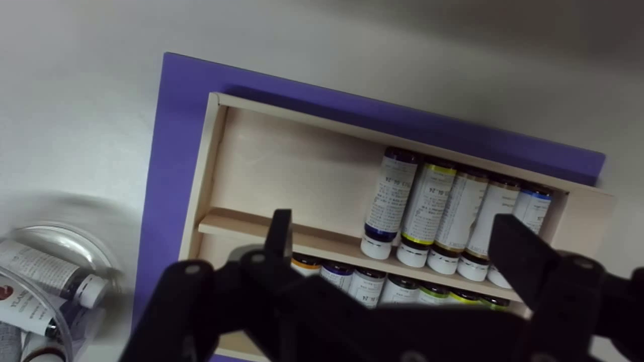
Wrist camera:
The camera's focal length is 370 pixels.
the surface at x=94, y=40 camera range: 240 millimetres
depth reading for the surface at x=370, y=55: 254 millimetres
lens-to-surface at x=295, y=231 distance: 276 millimetres
